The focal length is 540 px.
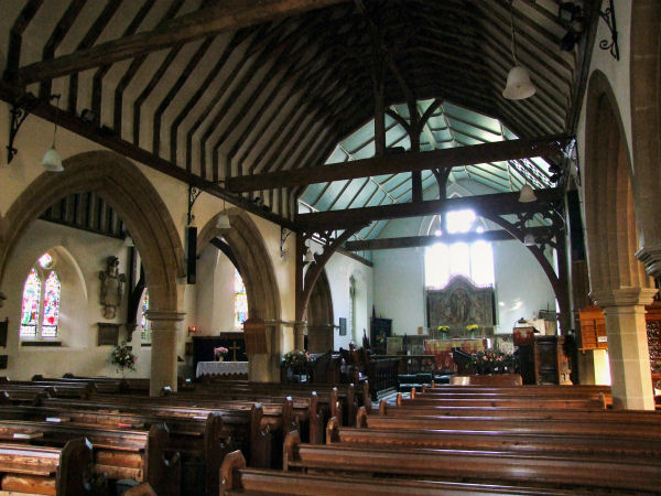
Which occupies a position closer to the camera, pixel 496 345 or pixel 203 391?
pixel 203 391

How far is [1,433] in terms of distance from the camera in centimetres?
414

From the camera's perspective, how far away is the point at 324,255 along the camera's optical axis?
1423cm

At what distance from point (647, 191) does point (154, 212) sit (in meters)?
7.06

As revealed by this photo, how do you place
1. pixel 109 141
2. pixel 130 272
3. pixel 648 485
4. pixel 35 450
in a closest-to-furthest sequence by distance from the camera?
pixel 648 485 → pixel 35 450 → pixel 109 141 → pixel 130 272

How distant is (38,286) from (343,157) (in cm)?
785

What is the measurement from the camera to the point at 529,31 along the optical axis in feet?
24.3

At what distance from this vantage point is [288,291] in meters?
13.4

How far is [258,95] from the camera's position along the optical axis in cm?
1020

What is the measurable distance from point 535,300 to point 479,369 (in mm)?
9380

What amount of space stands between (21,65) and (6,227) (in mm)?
1934

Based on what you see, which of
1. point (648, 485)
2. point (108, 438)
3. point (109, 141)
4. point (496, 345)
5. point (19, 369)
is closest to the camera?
point (648, 485)

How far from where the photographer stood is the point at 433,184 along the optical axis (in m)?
20.8

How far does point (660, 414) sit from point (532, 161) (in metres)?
9.11

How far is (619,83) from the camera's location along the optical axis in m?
4.95

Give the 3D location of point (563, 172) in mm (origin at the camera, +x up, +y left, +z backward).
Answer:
(1421, -4388, -10219)

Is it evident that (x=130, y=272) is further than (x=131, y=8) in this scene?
Yes

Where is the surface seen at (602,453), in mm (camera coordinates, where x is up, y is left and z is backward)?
(-1208, -1596, -3189)

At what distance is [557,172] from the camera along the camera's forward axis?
31.2ft

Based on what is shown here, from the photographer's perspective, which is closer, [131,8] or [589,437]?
[589,437]

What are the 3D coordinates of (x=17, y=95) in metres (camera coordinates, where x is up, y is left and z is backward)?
(1.75, 3.60, -6.23)

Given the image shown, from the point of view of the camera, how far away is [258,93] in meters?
10.2

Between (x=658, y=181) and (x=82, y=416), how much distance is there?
5503 mm
